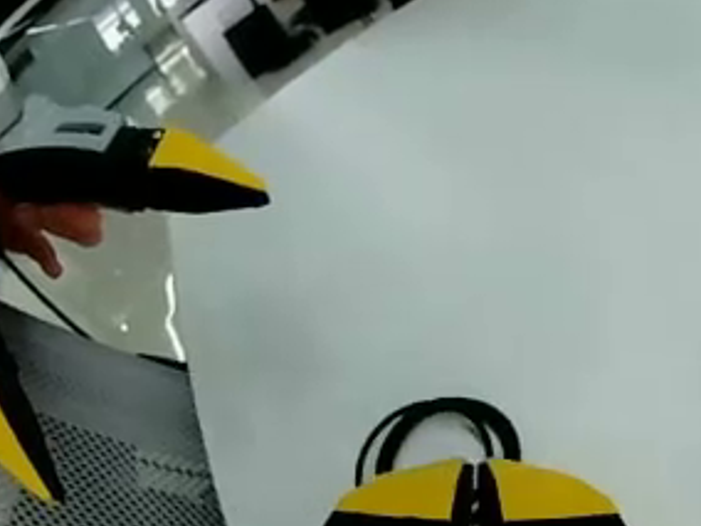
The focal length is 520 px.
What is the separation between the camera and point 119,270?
2692 millimetres

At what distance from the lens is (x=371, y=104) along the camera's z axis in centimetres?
34.9

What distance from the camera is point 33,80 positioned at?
456.1cm

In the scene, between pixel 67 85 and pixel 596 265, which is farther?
pixel 67 85

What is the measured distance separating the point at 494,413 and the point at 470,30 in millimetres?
312

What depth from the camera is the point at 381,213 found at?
0.825ft

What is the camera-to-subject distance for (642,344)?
0.440 ft

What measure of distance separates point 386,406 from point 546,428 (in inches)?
2.25

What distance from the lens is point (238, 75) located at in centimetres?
367.0

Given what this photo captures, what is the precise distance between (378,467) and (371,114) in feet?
0.801

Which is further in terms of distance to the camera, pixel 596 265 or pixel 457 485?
pixel 596 265

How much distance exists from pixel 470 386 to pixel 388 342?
1.61 inches

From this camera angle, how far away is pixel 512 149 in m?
0.230

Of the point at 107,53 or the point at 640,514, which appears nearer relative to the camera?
the point at 640,514

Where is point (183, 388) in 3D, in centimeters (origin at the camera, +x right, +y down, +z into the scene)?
(-9.0, 6.7, 26.2)

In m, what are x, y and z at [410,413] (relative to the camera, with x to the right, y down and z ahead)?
(0.018, 0.049, 0.164)

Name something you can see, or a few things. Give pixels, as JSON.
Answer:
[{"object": "ring", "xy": [435, 430]}]

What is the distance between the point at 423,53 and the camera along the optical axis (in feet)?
1.221
